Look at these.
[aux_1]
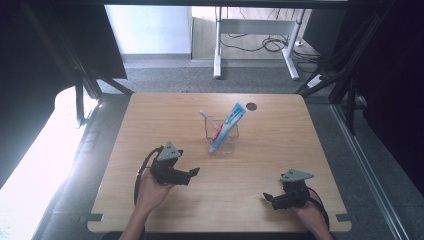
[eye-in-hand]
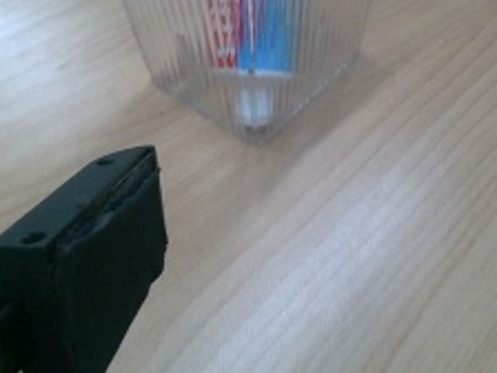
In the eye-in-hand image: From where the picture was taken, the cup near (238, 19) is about 19.2 cm away.
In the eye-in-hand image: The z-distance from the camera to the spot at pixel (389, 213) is 22.0 cm.
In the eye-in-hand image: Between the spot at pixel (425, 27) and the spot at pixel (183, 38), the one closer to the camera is the spot at pixel (183, 38).
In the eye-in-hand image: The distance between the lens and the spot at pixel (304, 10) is 21.0 cm.
